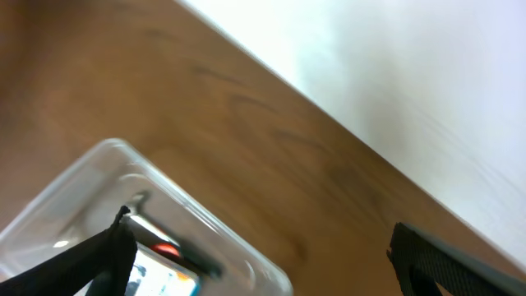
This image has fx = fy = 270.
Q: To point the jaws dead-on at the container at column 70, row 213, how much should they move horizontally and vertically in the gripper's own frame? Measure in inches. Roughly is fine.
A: 12 left; 8 down
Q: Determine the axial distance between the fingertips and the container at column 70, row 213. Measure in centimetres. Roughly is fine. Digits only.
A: 25
